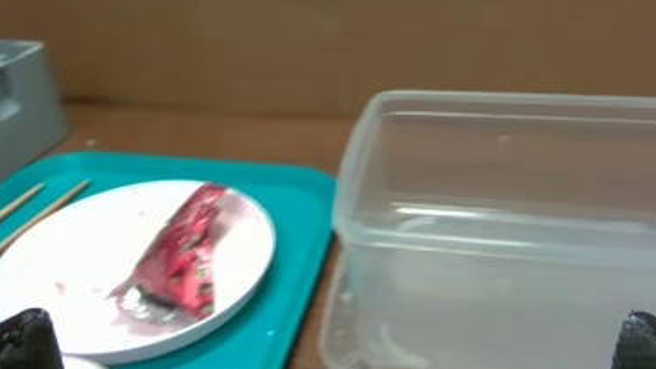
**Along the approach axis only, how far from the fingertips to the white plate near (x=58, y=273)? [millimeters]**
249

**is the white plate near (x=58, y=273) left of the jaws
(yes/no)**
yes

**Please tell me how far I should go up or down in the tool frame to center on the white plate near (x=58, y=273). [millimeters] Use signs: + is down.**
186

